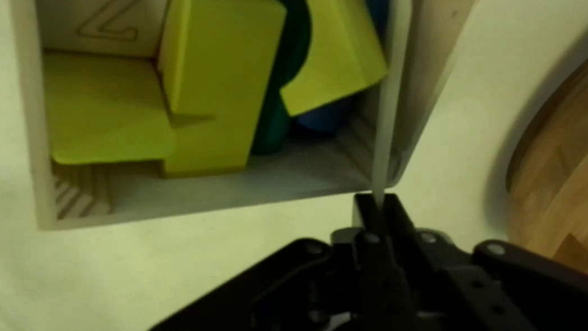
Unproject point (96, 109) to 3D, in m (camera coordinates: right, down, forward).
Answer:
(-0.050, -0.014, 0.106)

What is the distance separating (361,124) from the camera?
6.75 inches

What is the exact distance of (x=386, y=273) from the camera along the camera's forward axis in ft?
0.327

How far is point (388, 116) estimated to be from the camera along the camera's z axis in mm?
149

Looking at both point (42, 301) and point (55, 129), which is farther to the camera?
point (42, 301)

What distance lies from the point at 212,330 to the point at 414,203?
0.845 feet

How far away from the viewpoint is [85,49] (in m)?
0.114

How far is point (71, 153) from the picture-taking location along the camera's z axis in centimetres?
9.8

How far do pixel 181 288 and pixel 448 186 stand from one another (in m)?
0.215

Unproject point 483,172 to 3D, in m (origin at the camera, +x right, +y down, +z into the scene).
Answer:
(0.158, 0.006, 0.339)

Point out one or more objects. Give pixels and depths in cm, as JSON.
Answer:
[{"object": "round wooden bowl", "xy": [587, 199], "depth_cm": 24.1}, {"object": "spoon", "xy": [393, 91], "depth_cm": 14.7}, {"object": "box", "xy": [285, 180], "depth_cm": 15.1}]

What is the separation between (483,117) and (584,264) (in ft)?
0.368

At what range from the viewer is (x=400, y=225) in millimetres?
137

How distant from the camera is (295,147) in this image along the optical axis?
168mm

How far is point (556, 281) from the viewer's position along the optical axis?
0.338 ft

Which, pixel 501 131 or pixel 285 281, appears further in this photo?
pixel 501 131

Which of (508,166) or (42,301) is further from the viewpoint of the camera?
(508,166)

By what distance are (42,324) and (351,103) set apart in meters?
0.195
